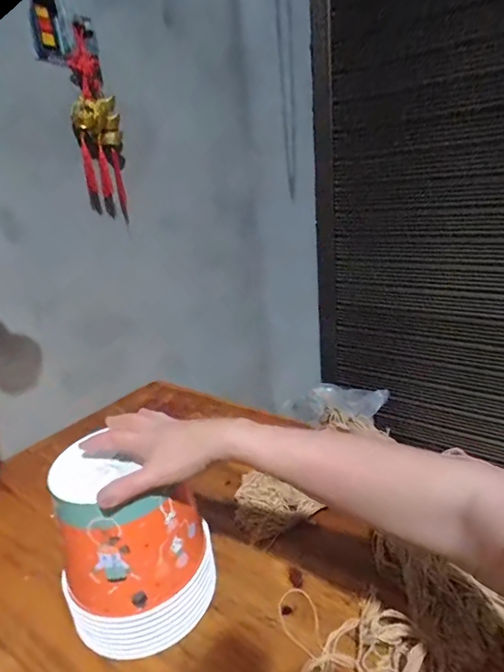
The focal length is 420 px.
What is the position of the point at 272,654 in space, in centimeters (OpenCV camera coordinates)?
(2.1, 32.4, 42.9)

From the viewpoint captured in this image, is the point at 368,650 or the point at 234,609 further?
the point at 234,609

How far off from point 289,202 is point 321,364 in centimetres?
67.4

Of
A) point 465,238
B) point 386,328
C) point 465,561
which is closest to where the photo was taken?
point 465,561

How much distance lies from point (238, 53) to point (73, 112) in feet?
2.15

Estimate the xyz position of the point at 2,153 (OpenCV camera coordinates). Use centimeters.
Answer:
(-44.1, -32.2, 74.5)

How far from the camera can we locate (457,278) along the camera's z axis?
4.649ft

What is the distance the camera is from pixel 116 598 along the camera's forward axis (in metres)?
0.41

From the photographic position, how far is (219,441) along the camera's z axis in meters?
0.40

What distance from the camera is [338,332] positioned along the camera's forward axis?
1746 mm

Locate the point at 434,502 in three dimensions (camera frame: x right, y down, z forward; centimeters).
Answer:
(13.5, 12.3, 31.2)

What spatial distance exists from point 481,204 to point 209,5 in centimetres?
94.6

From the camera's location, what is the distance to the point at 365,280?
63.65 inches

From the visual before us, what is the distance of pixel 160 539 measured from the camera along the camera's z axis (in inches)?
16.48

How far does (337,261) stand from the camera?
1.65 m

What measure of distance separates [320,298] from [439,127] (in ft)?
2.47

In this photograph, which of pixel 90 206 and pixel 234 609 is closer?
pixel 234 609

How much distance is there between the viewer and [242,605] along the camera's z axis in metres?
0.48

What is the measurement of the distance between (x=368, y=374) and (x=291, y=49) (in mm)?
1185

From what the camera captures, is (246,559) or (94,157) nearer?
(246,559)

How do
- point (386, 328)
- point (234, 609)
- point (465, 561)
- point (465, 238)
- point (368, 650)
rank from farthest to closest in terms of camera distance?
1. point (386, 328)
2. point (465, 238)
3. point (234, 609)
4. point (368, 650)
5. point (465, 561)

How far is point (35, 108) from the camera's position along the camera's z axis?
772mm

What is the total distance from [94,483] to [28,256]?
1.879 feet
